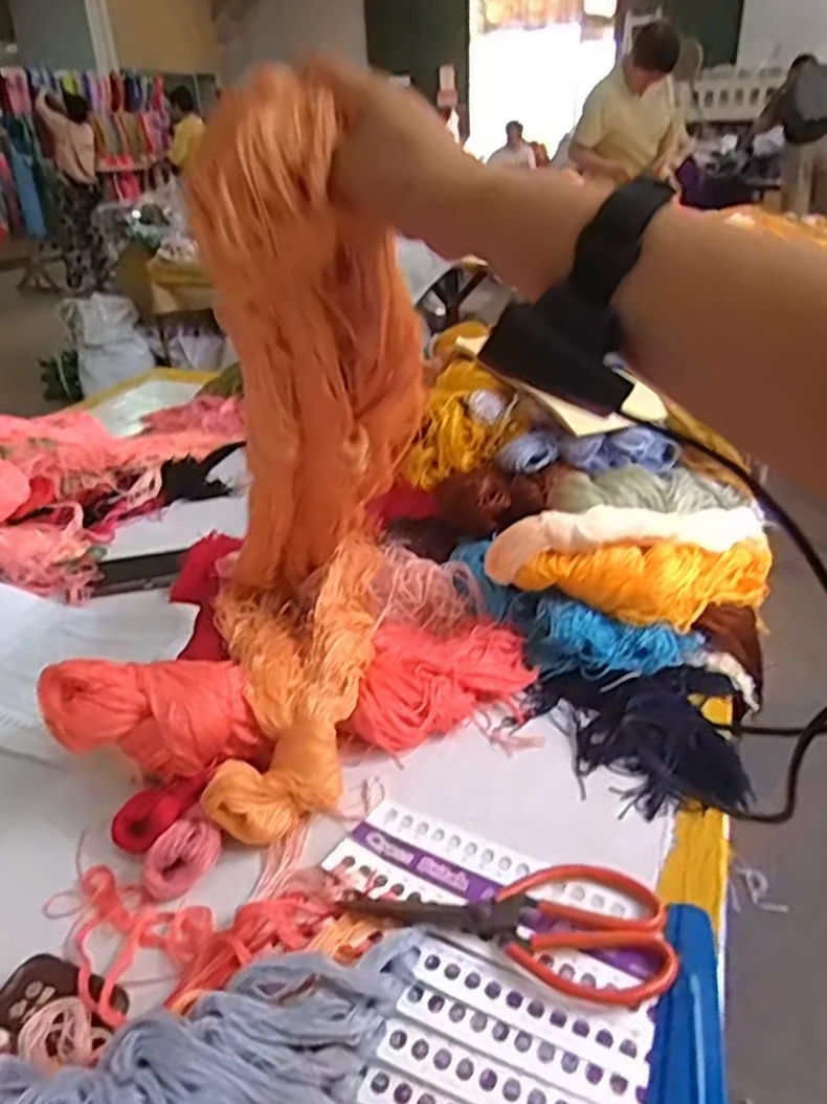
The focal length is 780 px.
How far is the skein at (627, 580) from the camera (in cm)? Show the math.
Opposite edges: (514, 584), (769, 581)
Physical size across the view ≈ 23.9 cm
Size in pixels = sqrt((769 - 514)^2 + (584 - 581)^2) = 255 px
Depth = focal length * physical size / size in pixels = 780 * 23.9 / 255 = 73.1 cm
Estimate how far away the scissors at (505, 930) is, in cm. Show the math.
Opposite edges: (352, 895), (638, 1006)
Physical size across the view ≈ 19.7 cm
Size in pixels = sqrt((638 - 352)^2 + (1006 - 895)^2) = 307 px
Depth = focal length * physical size / size in pixels = 780 * 19.7 / 307 = 50.1 cm
